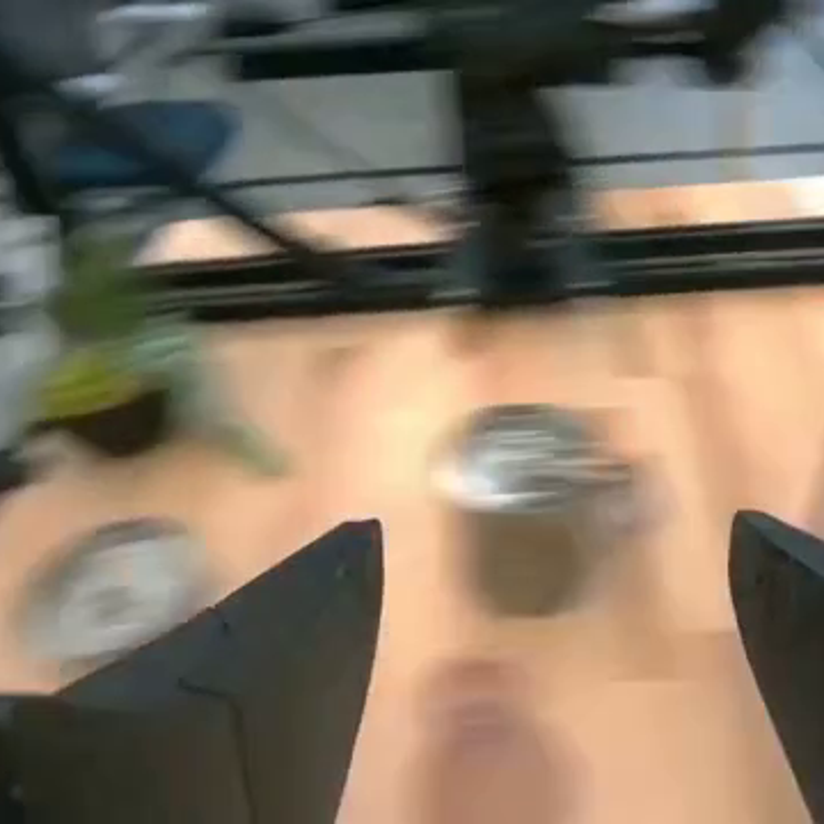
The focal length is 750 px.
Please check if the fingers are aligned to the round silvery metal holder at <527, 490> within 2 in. no
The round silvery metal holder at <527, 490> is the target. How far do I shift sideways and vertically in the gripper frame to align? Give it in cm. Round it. right 1 cm, down 10 cm
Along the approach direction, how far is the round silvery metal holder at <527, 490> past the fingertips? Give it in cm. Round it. 22 cm
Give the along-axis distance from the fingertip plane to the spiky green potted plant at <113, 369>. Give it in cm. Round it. 36 cm
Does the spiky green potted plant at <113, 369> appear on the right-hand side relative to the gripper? no
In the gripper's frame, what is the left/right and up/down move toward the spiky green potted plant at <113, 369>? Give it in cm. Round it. left 25 cm, down 8 cm
